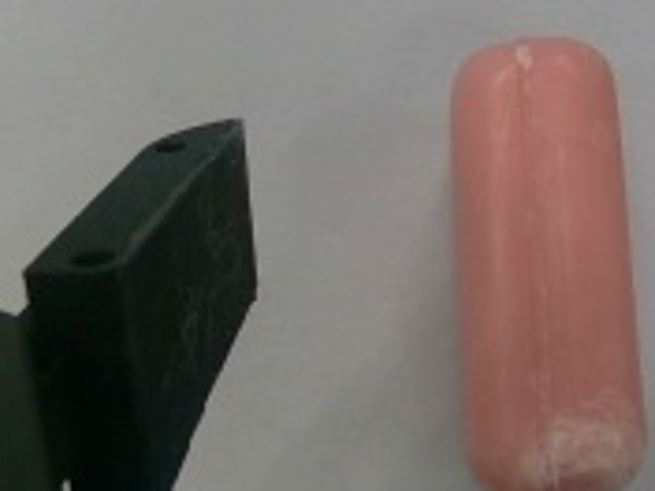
* **the point at <463, 94> depth:** 140 mm
* **closest to lens, the point at <303, 407> or the point at <16, 448>:** the point at <16, 448>
* **measured distance the point at <463, 94> to the point at <459, 20>:** 61 mm
* **the point at <459, 20> depth from viewpoint:** 193 mm
